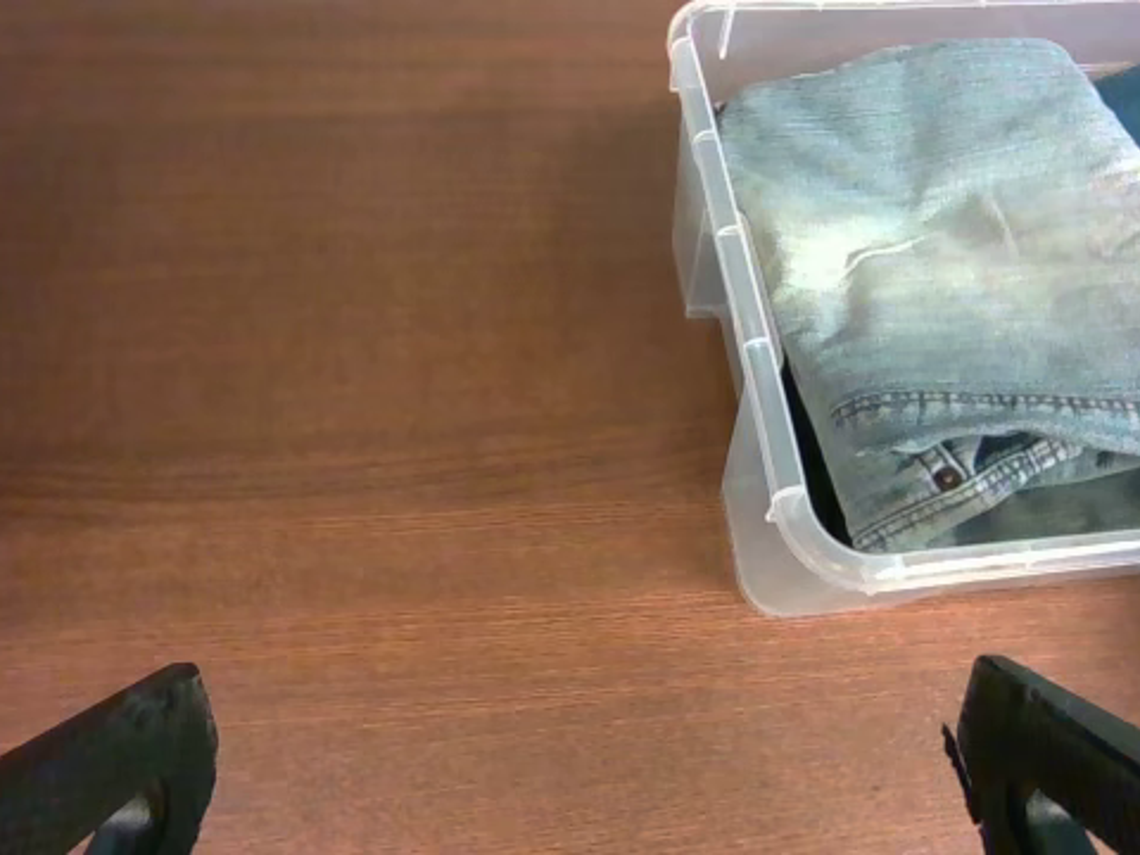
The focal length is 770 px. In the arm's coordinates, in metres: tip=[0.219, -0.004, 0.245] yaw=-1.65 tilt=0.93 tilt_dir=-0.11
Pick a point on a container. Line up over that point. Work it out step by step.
Container: pixel (751, 39)
Where the gripper would land: (564, 790)
Offset right in the image ≈ 0.079 m
Offset up in the image ≈ 0.323 m
Image right, in the arm's axes = (cos(yaw), sin(yaw)) = (cos(-1.65), sin(-1.65)) = (-0.079, -0.997)
Image up, in the arm's axes = (-sin(yaw), cos(yaw)) = (0.997, -0.079)
Move = offset right × image right + offset up × image up = 0.079 × (-0.079, -0.997) + 0.323 × (0.997, -0.079) = (0.316, -0.104) m
Goal = tip + move = (0.219, -0.004) + (0.316, -0.104) = (0.535, -0.108) m
Distance to move = √(0.316² + (-0.104)²) = 0.333 m
Lined up before the move (within 0.02 m)? 0.333 ≥ 0.02, so no
